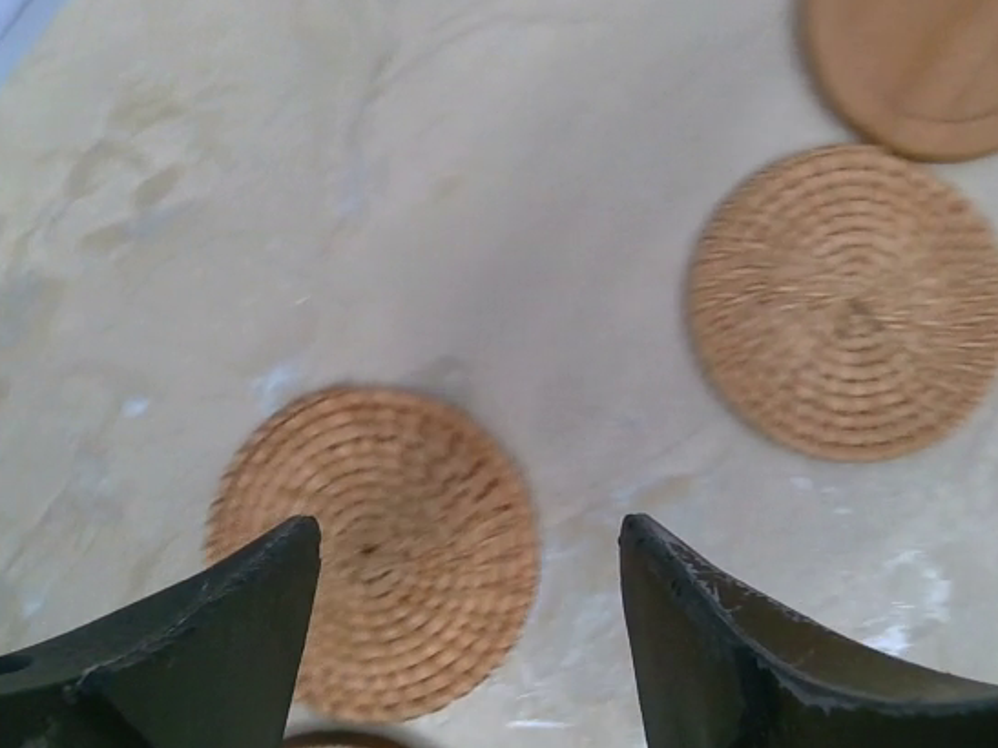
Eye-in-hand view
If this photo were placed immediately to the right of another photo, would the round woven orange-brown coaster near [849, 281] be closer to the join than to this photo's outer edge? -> No
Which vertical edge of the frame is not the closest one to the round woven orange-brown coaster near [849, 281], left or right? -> Left
